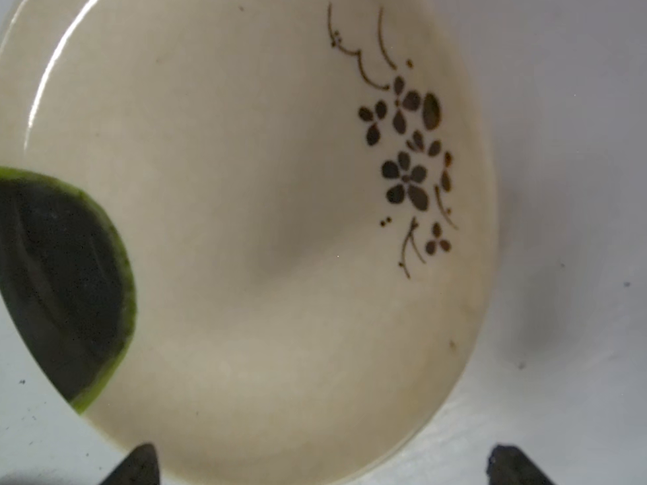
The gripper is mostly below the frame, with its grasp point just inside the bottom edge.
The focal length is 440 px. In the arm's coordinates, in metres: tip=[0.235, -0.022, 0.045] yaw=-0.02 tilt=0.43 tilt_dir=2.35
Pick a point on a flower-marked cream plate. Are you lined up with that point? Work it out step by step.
Flower-marked cream plate: at (239, 197)
Going straight down, the gripper lands at: (355, 377)
Offset right in the image ≈ -0.035 m
Offset up in the image ≈ 0.048 m
Image right, in the arm's axes = (cos(yaw), sin(yaw)) = (cos(-0.02), sin(-0.02)) = (1.000, -0.020)
Image up, in the arm's axes = (-sin(yaw), cos(yaw)) = (0.020, 1.000)
Move = offset right × image right + offset up × image up = -0.035 × (1.000, -0.020) + 0.048 × (0.020, 1.000) = (-0.034, 0.049) m
Target = tip + move = (0.235, -0.022) + (-0.034, 0.049) = (0.201, 0.027) m
Length of the move = √((-0.034)² + 0.049²) = 0.060 m
Lined up (within 0.02 m)? 0.060 ≥ 0.02, so no
